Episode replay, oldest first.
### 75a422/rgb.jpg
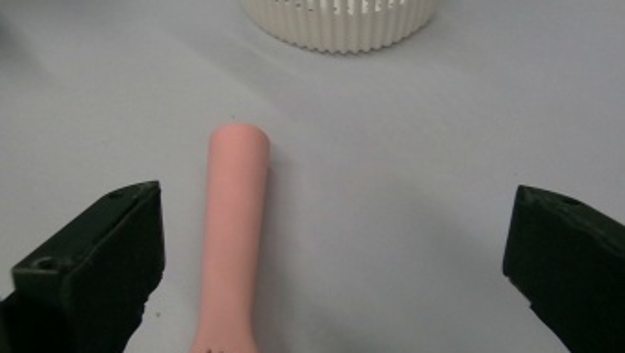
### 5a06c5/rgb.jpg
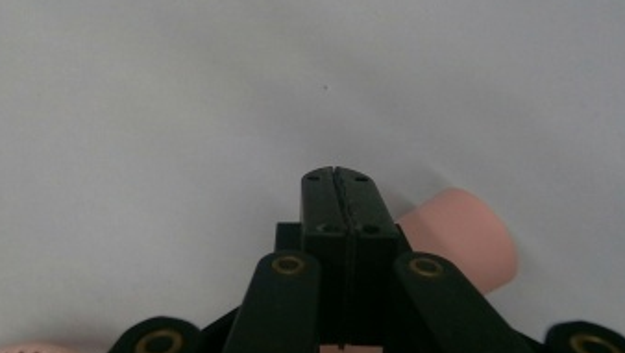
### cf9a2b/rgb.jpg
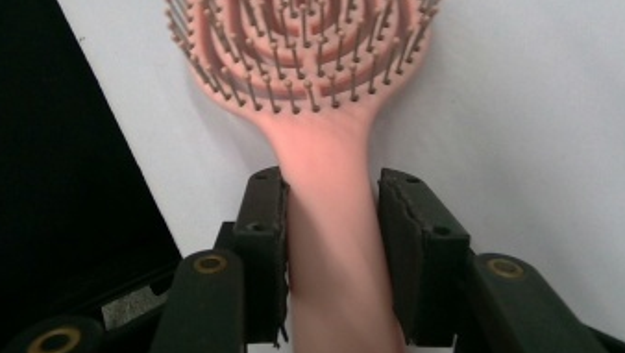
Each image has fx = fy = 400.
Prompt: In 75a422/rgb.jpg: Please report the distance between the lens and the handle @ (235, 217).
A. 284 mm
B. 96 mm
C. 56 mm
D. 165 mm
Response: D. 165 mm

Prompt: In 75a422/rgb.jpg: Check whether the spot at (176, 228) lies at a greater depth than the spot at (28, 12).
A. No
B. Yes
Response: A. No

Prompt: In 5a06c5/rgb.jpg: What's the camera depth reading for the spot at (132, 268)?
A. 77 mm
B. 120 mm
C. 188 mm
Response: B. 120 mm

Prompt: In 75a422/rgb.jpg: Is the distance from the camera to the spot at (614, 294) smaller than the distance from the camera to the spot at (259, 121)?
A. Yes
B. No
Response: A. Yes

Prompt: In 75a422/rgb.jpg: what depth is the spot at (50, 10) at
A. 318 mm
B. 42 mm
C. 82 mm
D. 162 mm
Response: A. 318 mm

